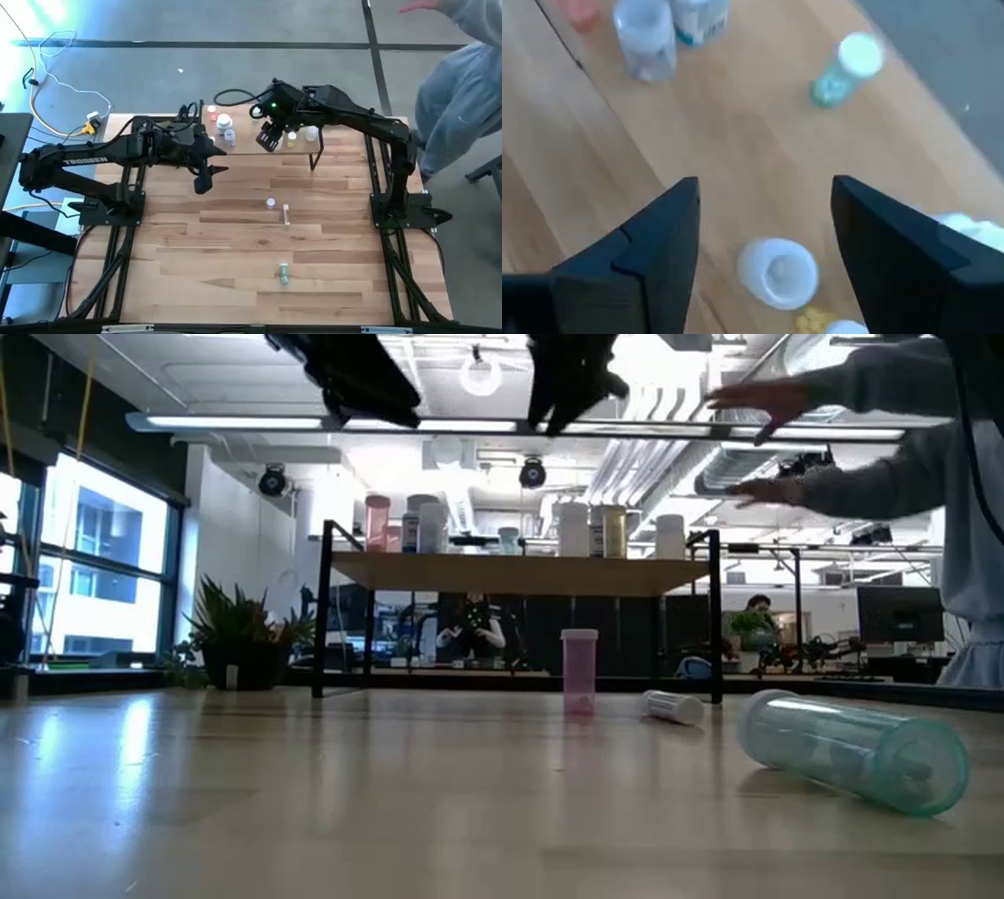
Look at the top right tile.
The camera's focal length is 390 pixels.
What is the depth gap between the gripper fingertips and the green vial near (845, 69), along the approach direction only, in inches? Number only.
4.9

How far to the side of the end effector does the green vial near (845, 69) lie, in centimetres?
right 5.2

